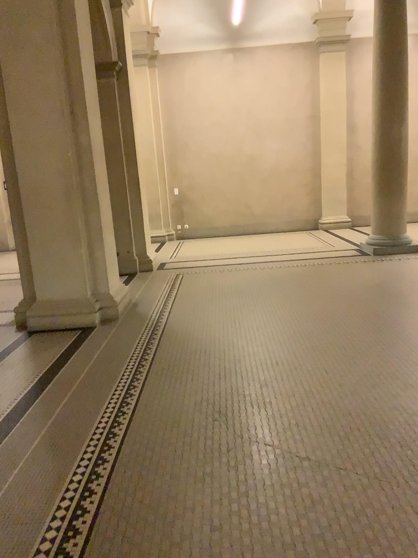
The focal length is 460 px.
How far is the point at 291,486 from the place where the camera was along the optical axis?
2.07m

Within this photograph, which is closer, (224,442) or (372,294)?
(224,442)

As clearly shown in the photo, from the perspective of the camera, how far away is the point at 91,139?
4.70 metres

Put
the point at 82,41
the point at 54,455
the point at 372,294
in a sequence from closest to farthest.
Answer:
the point at 54,455 < the point at 82,41 < the point at 372,294

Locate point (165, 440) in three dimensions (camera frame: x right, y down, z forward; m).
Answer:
(-0.23, 0.91, 2.52)

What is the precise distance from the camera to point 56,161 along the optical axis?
459 cm

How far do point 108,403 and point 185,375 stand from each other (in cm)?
61

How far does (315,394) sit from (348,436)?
499 mm

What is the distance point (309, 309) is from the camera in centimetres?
467

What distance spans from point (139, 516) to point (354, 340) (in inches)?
93.9

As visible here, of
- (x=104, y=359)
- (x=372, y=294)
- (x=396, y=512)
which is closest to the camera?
(x=396, y=512)

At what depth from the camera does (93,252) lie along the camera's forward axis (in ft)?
16.0

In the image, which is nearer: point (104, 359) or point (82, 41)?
point (104, 359)

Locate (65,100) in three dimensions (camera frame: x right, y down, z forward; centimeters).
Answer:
(-140, -169, 453)

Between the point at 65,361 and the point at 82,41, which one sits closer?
the point at 65,361

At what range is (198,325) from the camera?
4.44 metres

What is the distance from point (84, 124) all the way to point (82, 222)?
3.22 ft

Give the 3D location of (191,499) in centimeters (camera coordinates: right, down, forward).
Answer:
(-7, 99, 204)

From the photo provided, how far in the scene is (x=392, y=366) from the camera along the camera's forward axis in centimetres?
322

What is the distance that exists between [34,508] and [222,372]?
1595mm

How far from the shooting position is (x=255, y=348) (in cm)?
377

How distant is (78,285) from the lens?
486cm

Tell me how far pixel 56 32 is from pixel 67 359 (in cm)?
307
